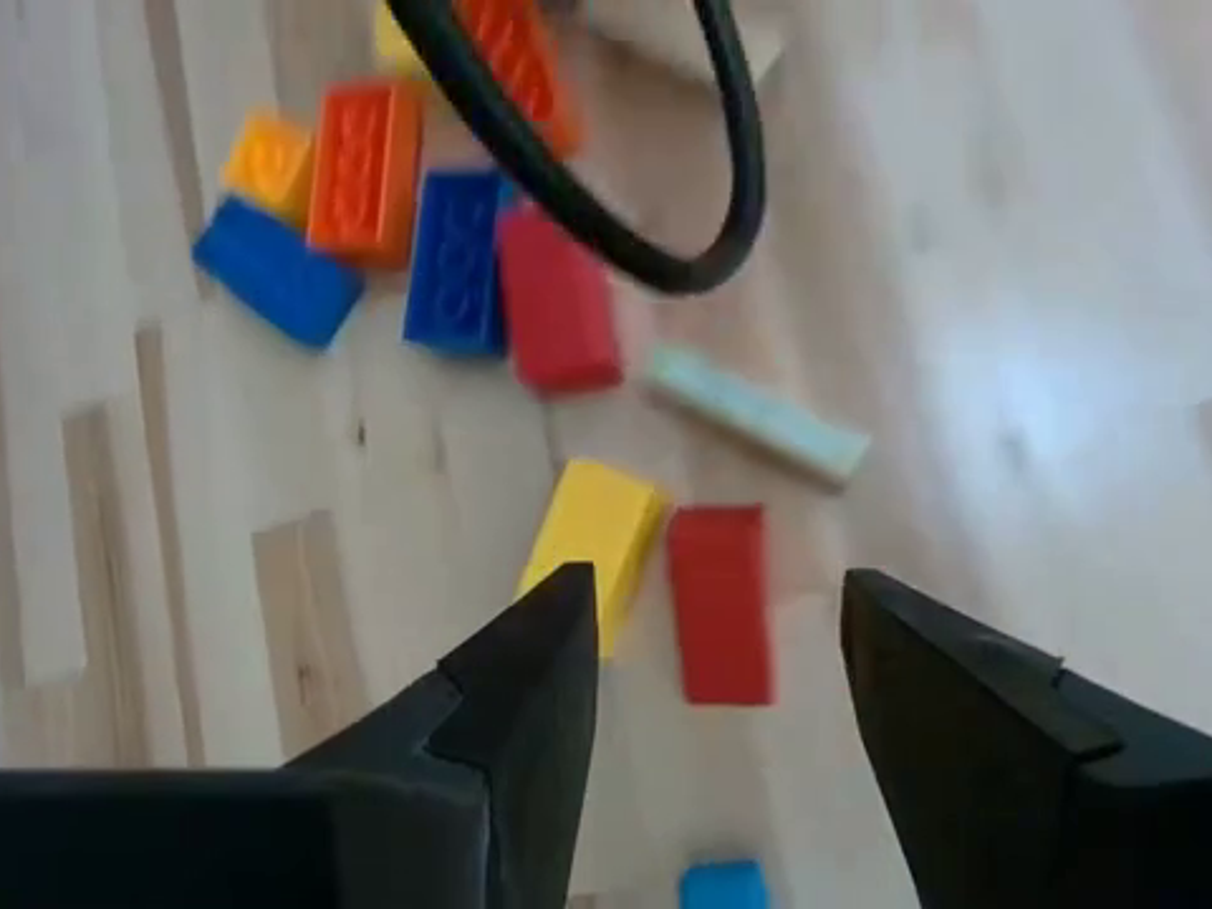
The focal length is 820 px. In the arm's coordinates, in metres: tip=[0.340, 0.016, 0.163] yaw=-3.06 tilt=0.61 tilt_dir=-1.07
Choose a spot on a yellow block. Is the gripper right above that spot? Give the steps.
Yellow block: at (609, 506)
Spot straight below the gripper: (819, 612)
Offset right in the image ≈ -0.060 m
Offset up in the image ≈ 0.032 m
Image right, in the arm's axes = (cos(yaw), sin(yaw)) = (cos(-3.06), sin(-3.06)) = (-0.997, -0.082)
Image up, in the arm's axes = (-sin(yaw), cos(yaw)) = (0.082, -0.997)
Move = offset right × image right + offset up × image up = -0.060 × (-0.997, -0.082) + 0.032 × (0.082, -0.997) = (0.062, -0.027) m
Goal = tip + move = (0.340, 0.016) + (0.062, -0.027) = (0.402, -0.011) m
Length of the move = √(0.062² + (-0.027)²) = 0.068 m
Lined up (within 0.02 m)? 0.068 ≥ 0.02, so no
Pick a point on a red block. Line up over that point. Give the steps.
Red block: at (715, 534)
Spot straight below the gripper: (819, 612)
Offset right in the image ≈ -0.029 m
Offset up in the image ≈ 0.023 m
Image right, in the arm's axes = (cos(yaw), sin(yaw)) = (cos(-3.06), sin(-3.06)) = (-0.997, -0.082)
Image up, in the arm's axes = (-sin(yaw), cos(yaw)) = (0.082, -0.997)
Move = offset right × image right + offset up × image up = -0.029 × (-0.997, -0.082) + 0.023 × (0.082, -0.997) = (0.031, -0.021) m
Goal = tip + move = (0.340, 0.016) + (0.031, -0.021) = (0.371, -0.005) m
Length of the move = √(0.031² + (-0.021)²) = 0.037 m
Already lined up (within 0.02 m)? 0.037 ≥ 0.02, so no
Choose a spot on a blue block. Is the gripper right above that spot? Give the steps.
Blue block: at (299, 289)
Spot straight below the gripper: (819, 612)
Offset right in the image ≈ -0.182 m
Offset up in the image ≈ 0.117 m
Image right, in the arm's axes = (cos(yaw), sin(yaw)) = (cos(-3.06), sin(-3.06)) = (-0.997, -0.082)
Image up, in the arm's axes = (-sin(yaw), cos(yaw)) = (0.082, -0.997)
Move = offset right × image right + offset up × image up = -0.182 × (-0.997, -0.082) + 0.117 × (0.082, -0.997) = (0.191, -0.102) m
Goal = tip + move = (0.340, 0.016) + (0.191, -0.102) = (0.531, -0.086) m
Length of the move = √(0.191² + (-0.102)²) = 0.217 m
Lined up (within 0.02 m)? 0.217 ≥ 0.02, so no
